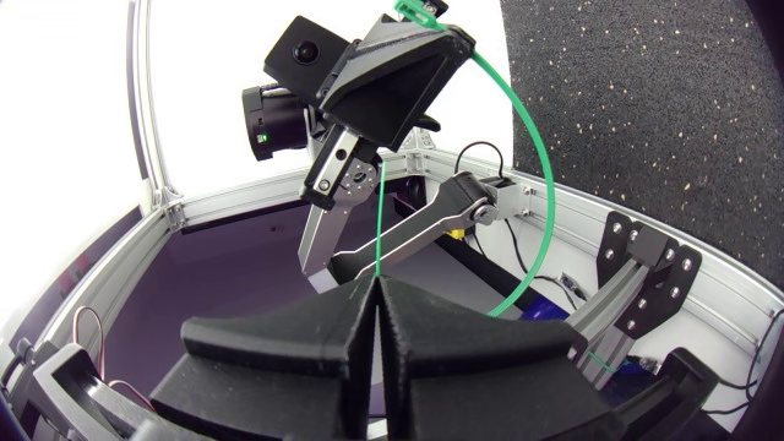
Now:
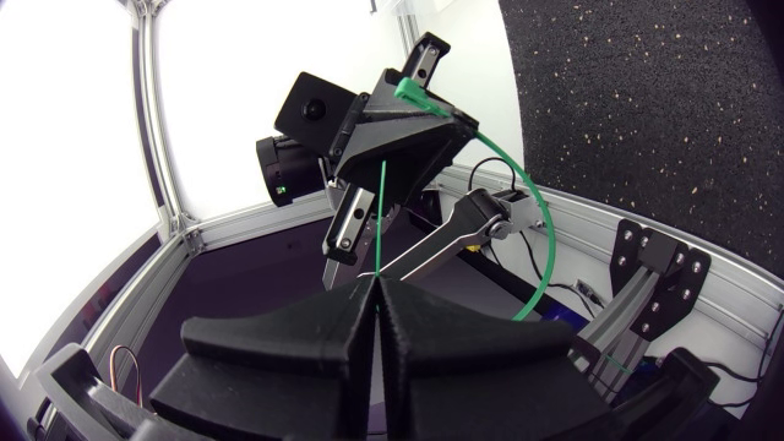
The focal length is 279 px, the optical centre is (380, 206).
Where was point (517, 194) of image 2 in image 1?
[504, 181]
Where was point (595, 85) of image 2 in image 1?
[590, 75]
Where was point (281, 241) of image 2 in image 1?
[265, 224]
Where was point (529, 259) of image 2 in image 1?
[513, 249]
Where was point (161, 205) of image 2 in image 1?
[144, 177]
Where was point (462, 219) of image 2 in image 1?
[447, 201]
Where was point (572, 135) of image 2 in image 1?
[564, 124]
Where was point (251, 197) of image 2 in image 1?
[235, 173]
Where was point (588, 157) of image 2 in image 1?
[579, 147]
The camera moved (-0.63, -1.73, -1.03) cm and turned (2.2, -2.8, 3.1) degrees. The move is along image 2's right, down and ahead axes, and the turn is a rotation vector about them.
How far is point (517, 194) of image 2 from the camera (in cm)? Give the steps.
Match in image 1: (504, 181)
Lens distortion: too large to triangulate
Estimated depth ≈ 45.9 cm
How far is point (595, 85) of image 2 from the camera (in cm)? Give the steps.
Match in image 1: (590, 75)
Lens distortion: too large to triangulate
Estimated depth ≈ 27.3 cm
